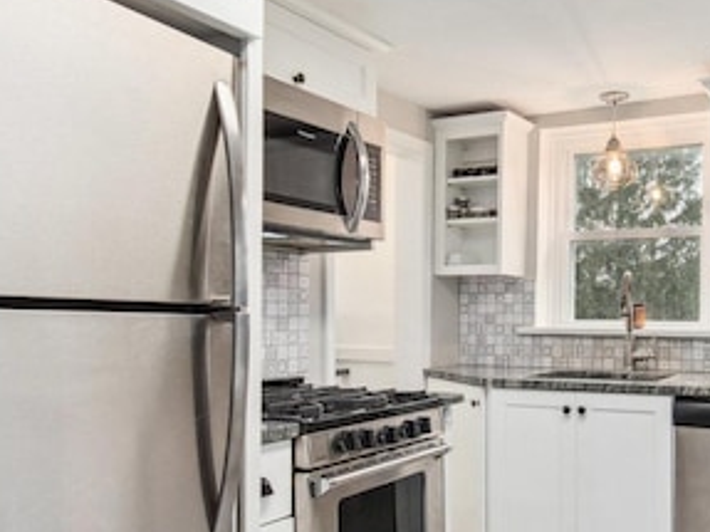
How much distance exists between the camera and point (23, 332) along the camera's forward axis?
138 cm

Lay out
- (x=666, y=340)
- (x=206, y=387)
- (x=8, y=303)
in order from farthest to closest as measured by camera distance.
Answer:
(x=666, y=340)
(x=206, y=387)
(x=8, y=303)

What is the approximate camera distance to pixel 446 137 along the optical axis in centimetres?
405

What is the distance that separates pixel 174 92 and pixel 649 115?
272 centimetres

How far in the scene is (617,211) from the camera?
384 centimetres

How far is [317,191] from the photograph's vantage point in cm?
256

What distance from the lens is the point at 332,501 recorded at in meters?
2.14

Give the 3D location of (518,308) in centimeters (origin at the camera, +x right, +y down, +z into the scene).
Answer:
(85, 22, 405)

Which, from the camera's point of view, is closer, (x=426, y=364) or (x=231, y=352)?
(x=231, y=352)

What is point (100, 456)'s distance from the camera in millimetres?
1470

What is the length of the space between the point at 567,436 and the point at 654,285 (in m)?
1.06

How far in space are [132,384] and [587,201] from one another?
2940 mm

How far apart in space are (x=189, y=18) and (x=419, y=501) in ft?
5.01

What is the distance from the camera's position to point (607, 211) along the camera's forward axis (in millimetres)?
3879

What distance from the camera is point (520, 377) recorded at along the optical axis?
3.26m

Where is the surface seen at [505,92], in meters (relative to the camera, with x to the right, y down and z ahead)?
(0.71, -0.81, 3.70)

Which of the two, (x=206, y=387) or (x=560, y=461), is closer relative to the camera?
(x=206, y=387)

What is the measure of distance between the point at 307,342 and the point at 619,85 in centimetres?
178

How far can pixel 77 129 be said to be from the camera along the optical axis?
1467 mm

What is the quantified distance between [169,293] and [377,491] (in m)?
1.02

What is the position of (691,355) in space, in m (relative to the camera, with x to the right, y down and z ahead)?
(1.55, 0.41, 3.46)

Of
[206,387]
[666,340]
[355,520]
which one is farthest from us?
[666,340]

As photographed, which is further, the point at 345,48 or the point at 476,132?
the point at 476,132
